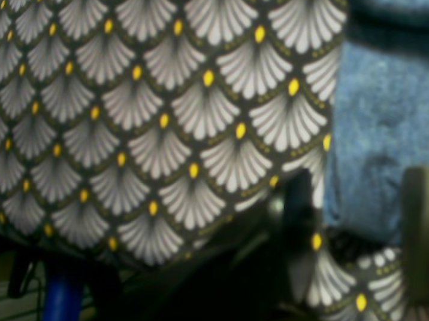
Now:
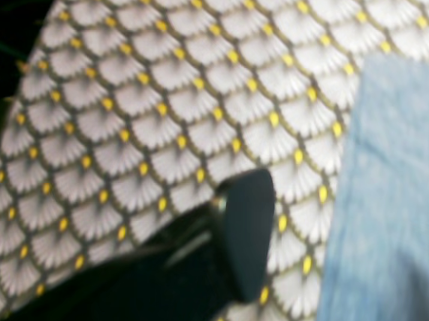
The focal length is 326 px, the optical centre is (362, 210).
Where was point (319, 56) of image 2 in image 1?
out of view
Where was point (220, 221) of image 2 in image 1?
on the gripper
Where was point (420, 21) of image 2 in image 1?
out of view
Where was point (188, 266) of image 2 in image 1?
on the gripper
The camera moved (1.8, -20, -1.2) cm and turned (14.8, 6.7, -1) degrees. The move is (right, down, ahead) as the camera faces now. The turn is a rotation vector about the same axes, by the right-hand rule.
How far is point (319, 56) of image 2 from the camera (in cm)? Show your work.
Same point in image 1: out of view, so can't triangulate
Depth: about 20.4 cm
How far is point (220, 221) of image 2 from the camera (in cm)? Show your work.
Same point in image 1: it moves with the camera, so can't triangulate
Depth: about 8.0 cm
